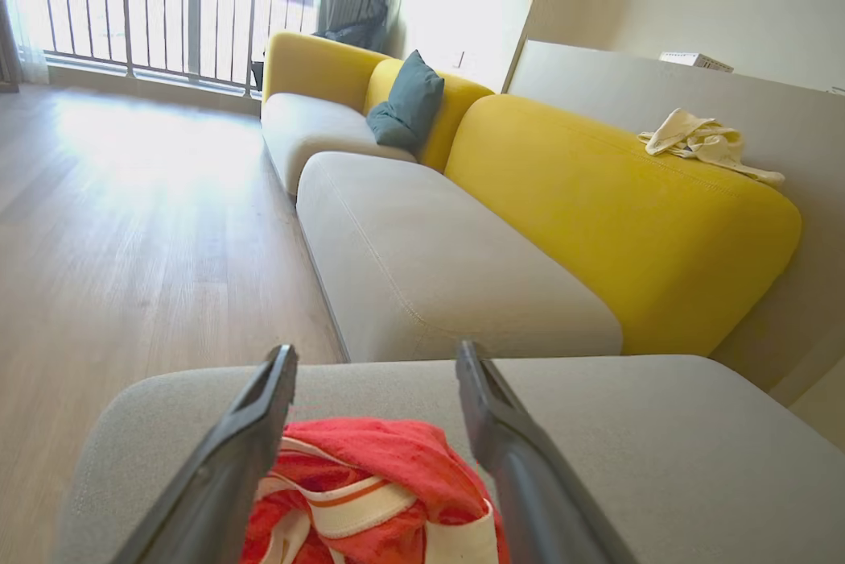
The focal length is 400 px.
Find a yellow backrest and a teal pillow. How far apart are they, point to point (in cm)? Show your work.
Yellow backrest: at (607, 201), depth: about 93.6 cm
Teal pillow: at (406, 104), depth: about 166.4 cm
Gap across the image: about 69.9 cm
Depth gap = 166.4 - 93.6 = 72.8 cm
Straight-line distance = sqrt(gap across the image^2 + depth gap^2) = sqrt(69.9^2 + 72.8^2) = 100.9 cm
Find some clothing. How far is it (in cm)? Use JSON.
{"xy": [373, 491], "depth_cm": 23.1}
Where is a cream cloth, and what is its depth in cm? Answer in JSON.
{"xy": [699, 140], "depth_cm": 87.5}
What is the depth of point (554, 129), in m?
1.127
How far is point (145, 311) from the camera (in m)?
1.048
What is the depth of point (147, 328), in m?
0.999
